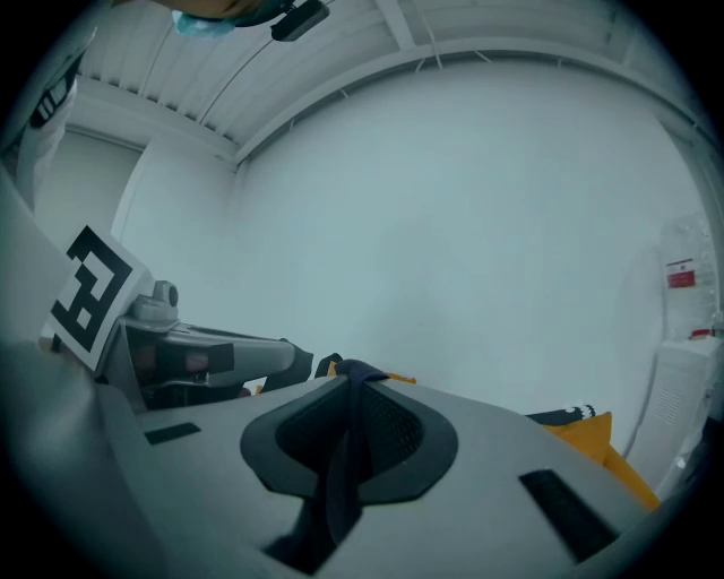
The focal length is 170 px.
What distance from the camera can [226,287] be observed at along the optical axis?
132.8cm

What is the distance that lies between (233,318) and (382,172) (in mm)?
1518

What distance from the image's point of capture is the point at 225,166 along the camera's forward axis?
4.292ft

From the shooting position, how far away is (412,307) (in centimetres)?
64.6

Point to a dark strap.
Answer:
(337, 458)

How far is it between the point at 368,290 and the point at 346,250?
0.735 ft

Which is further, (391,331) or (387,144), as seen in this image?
(387,144)

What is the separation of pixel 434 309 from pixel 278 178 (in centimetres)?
144.8

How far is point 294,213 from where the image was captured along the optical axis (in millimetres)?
1003

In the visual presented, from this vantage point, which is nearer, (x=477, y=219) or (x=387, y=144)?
(x=477, y=219)

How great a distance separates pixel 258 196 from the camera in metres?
1.24

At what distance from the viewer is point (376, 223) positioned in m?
0.75

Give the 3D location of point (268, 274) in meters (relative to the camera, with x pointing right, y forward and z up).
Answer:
(-0.615, 1.052, 0.101)

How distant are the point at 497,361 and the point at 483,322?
5.91 inches

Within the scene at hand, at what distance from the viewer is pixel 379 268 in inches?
28.36

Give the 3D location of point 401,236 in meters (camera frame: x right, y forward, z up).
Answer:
(0.167, 0.691, 0.221)

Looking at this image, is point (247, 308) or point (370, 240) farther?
point (247, 308)

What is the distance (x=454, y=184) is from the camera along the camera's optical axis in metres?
0.60
